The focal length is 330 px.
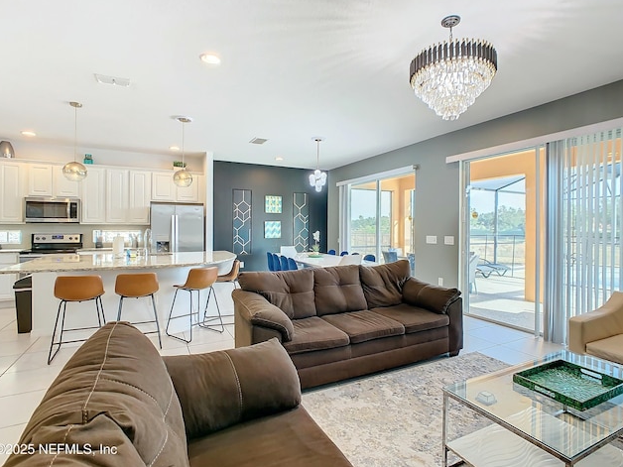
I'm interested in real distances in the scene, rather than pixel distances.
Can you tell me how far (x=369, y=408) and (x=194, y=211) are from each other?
210 inches

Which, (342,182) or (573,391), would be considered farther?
(342,182)

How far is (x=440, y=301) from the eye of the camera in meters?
3.26

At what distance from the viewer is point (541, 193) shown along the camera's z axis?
4097 millimetres

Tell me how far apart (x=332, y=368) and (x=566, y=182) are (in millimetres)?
3427

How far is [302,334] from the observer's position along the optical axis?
2669mm

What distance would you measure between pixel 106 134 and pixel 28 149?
5.90ft

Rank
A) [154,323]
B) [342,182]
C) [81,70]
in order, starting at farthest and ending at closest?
[342,182] → [154,323] → [81,70]

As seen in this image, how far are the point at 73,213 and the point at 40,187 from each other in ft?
2.18

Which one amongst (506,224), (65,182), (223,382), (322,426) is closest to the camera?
(223,382)

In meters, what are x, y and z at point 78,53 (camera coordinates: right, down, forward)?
(-2.02, -1.57, 2.85)

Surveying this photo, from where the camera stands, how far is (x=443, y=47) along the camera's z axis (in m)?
2.28

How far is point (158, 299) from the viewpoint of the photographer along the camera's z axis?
4013 mm

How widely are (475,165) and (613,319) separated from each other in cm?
289

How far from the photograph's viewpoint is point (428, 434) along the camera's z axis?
210 cm

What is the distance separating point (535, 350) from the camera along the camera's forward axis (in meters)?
3.58

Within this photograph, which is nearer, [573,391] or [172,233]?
[573,391]

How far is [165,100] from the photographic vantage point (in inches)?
154

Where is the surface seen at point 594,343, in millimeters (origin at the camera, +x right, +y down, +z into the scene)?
(2254, 876, 2622)

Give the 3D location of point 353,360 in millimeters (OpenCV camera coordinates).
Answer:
(352, 1059, 2748)

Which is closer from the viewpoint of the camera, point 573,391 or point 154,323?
point 573,391

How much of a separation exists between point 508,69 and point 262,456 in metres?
3.68

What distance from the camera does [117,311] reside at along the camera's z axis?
3.85 metres
